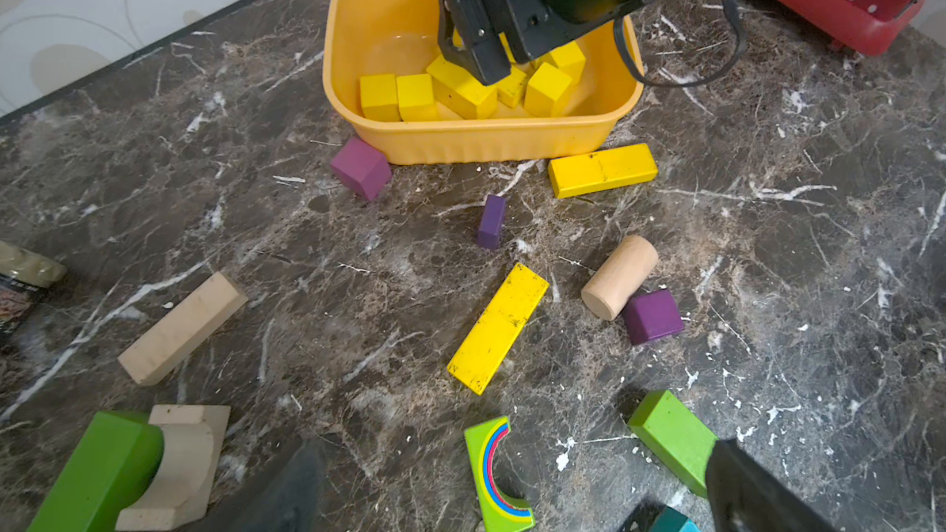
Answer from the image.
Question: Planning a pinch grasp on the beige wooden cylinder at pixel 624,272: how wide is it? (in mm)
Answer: 30 millimetres.

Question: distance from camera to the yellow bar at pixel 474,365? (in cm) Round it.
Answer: 27 centimetres.

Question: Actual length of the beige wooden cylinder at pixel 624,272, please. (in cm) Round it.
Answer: 6 centimetres.

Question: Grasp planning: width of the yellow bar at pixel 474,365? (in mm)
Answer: 29 millimetres.

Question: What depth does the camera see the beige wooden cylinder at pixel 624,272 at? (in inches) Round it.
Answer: 11 inches.

